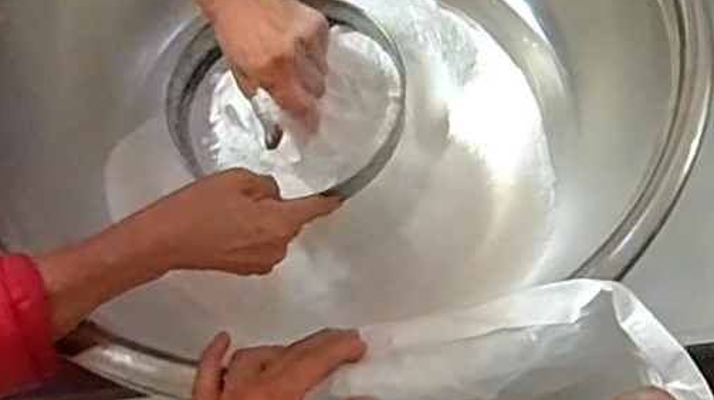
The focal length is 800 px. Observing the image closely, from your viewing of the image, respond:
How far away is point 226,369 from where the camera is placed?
0.57 meters

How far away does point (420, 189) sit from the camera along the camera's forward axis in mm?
757

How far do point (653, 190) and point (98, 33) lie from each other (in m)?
0.54

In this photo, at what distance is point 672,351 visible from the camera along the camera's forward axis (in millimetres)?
540

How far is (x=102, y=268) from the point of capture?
1.856 feet

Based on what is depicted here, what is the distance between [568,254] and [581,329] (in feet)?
0.73

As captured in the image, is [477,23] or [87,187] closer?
[87,187]

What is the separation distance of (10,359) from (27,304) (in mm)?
38

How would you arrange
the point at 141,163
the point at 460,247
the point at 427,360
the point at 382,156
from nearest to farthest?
the point at 427,360 < the point at 382,156 < the point at 460,247 < the point at 141,163

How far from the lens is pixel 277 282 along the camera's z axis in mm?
772

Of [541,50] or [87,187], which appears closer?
[87,187]

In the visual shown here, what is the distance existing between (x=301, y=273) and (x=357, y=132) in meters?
0.15

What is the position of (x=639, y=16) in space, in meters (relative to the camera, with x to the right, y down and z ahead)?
(0.258, -0.168, 0.696)

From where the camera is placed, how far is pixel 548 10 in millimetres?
828

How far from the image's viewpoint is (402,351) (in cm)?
56.2

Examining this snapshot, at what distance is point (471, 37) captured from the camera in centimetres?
90.4

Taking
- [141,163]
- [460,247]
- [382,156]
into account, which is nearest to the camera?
[382,156]

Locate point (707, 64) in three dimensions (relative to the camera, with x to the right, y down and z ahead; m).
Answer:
(0.300, -0.116, 0.645)

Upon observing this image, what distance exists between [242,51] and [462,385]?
0.30 m

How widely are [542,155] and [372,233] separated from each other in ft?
0.70

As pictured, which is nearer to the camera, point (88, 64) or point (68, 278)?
point (68, 278)

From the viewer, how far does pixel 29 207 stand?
0.71m

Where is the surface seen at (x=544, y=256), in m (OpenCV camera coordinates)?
(0.184, 0.056, 0.773)
